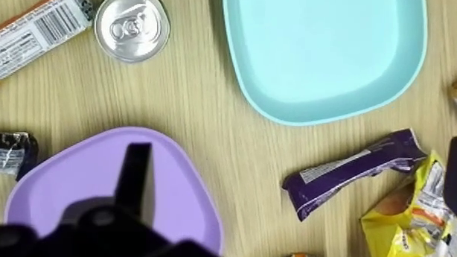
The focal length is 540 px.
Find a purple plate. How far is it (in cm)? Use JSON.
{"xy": [76, 176], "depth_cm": 51.8}
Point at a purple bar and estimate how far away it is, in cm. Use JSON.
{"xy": [397, 153], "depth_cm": 52.5}
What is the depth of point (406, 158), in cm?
52.4
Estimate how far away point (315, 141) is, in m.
0.546
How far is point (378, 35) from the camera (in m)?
0.530
